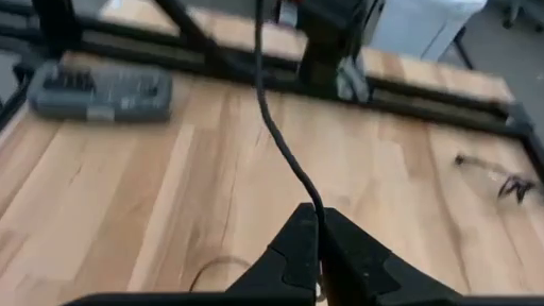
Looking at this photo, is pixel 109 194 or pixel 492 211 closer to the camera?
pixel 109 194

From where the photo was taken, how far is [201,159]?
41.6 cm

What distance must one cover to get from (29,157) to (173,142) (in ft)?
0.490

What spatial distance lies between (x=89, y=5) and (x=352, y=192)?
1953mm

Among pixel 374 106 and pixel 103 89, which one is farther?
pixel 374 106

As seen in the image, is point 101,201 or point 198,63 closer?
point 101,201

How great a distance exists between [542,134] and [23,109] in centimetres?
236.6

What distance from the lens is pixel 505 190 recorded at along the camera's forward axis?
45.6cm

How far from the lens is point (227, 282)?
0.328 m

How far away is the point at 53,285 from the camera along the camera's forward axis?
300mm

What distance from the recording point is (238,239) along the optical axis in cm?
35.7

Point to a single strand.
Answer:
(306,182)

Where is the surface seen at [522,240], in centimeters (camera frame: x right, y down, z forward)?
(32.2, 11.3, 42.3)

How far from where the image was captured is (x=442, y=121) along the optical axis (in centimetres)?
54.1

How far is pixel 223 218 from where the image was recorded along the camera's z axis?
37.1cm

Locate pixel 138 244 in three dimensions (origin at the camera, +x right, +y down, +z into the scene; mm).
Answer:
(-129, 89, 336)

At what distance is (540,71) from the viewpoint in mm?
2376

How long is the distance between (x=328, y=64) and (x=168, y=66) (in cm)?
22.8
